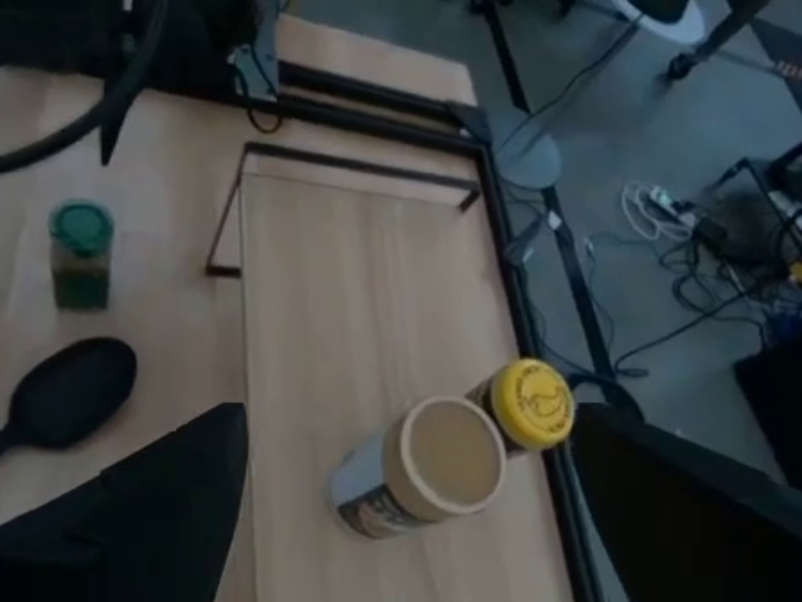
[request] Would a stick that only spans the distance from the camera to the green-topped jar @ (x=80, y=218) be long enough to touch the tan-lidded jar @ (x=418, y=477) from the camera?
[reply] yes
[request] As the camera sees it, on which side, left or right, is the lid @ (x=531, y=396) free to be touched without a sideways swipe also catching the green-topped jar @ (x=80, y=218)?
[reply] right
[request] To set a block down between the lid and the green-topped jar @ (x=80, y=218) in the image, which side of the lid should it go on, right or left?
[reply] left
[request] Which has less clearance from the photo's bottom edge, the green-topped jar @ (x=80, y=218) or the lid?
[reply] the lid
